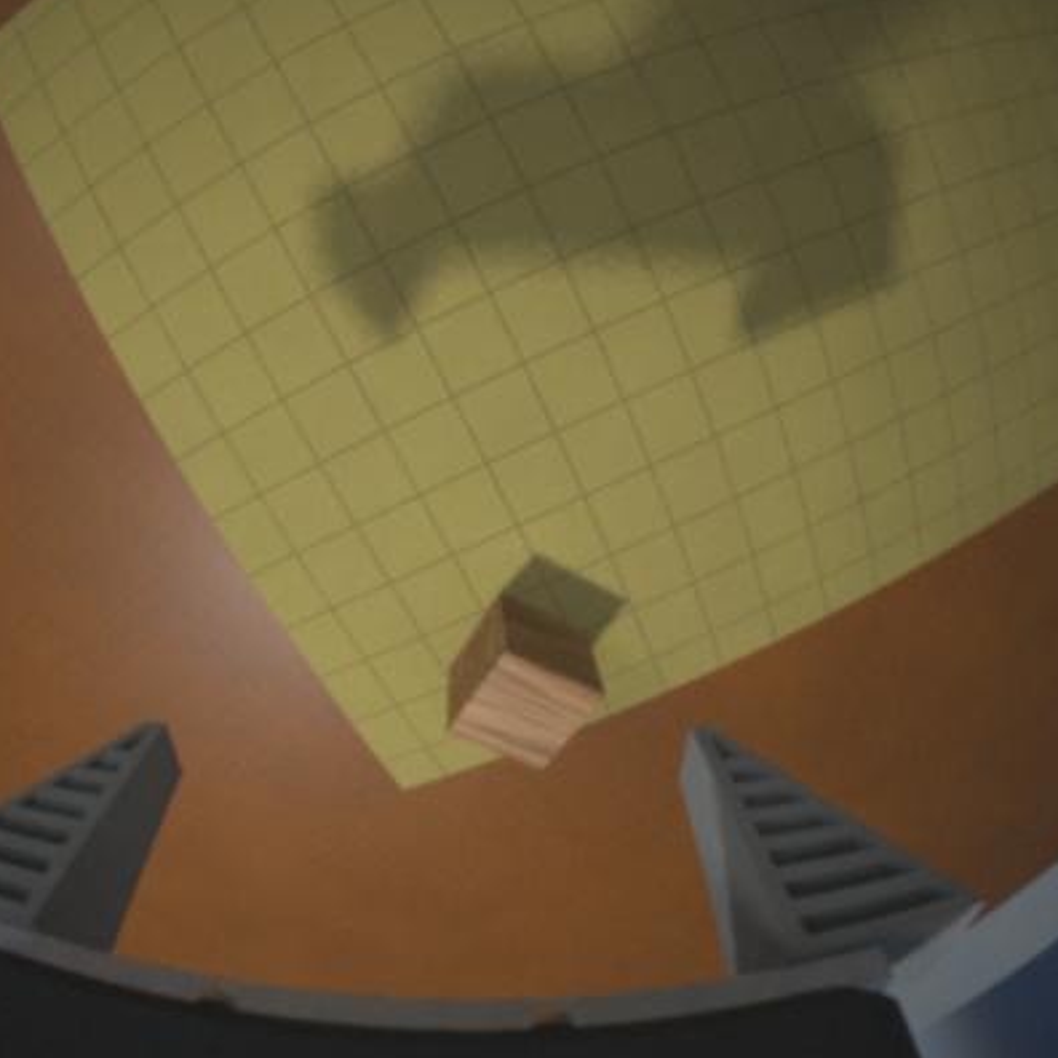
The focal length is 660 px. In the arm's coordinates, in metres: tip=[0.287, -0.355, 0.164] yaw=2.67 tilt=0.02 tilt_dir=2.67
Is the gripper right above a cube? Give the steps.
Cube: at (522, 682)
Spot straight below the gripper: (442, 503)
Gap right in the image: about 0.025 m
Gap up in the image: about -0.045 m
Image right, in the arm's axes = (cos(yaw), sin(yaw)) = (cos(2.67), sin(2.67)) = (-0.891, 0.454)
Image up, in the arm's axes = (-sin(yaw), cos(yaw)) = (-0.454, -0.891)
Move = gap right * image right + gap up * image up = 0.025 * (-0.891, 0.454) + (-0.045) * (-0.454, -0.891) = (-0.002, 0.051) m
New position = tip + move = (0.287, -0.355) + (-0.002, 0.051) = (0.285, -0.304) m
Length of the move = sqrt((-0.002)^2 + 0.051^2) = 0.051 m
Lined up (within 0.02 m)? 0.051 >= 0.02, so no
